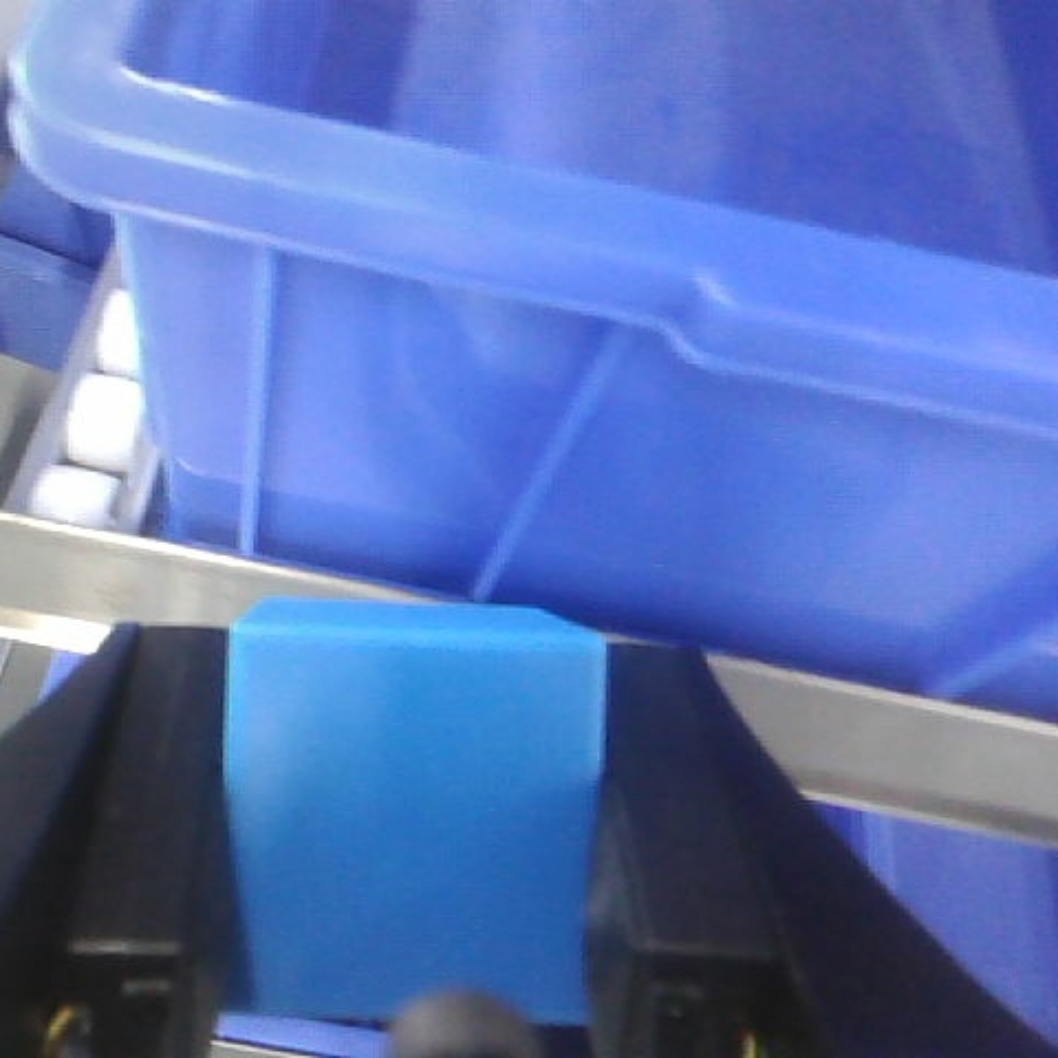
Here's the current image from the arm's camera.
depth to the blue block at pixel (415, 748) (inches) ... 3.9
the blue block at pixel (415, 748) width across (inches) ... 1.3
